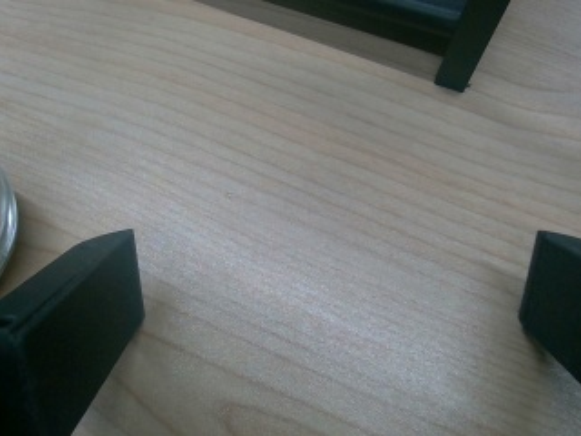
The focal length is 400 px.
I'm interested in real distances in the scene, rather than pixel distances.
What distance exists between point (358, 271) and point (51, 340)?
73 mm

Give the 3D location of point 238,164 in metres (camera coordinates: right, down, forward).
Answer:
(-0.016, -0.017, 0.122)

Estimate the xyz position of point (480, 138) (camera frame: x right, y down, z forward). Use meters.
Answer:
(0.061, -0.025, 0.125)

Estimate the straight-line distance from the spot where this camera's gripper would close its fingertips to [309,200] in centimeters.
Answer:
1.3

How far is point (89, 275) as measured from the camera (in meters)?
0.065

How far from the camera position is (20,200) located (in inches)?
4.64

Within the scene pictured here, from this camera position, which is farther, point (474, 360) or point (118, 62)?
point (118, 62)

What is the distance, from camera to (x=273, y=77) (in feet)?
0.453

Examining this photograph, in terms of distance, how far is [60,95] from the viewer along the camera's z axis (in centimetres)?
13.6

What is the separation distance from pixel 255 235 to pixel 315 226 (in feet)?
0.056

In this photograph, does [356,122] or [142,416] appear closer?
[142,416]

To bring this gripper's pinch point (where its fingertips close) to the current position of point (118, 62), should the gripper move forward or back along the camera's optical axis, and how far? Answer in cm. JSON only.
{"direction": "forward", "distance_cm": 3.0}

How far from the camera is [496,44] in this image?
14.4 centimetres

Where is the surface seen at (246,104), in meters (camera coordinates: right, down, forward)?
(-0.015, -0.038, 0.133)

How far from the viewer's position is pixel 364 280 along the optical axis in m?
0.106

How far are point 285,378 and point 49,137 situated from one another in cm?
10.6

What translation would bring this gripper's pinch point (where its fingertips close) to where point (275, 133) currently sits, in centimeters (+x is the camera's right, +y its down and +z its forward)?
(-1.5, -3.4, 1.5)

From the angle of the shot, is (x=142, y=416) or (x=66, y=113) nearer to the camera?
(x=142, y=416)

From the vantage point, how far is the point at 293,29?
149 millimetres

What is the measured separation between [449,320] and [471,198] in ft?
0.124

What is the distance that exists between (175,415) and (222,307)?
1.05 inches

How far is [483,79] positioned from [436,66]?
0.055 feet

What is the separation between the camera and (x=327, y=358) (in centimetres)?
9.7

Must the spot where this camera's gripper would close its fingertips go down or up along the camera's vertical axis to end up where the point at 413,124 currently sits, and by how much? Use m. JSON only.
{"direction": "up", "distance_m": 0.037}

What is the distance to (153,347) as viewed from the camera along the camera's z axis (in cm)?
9.9
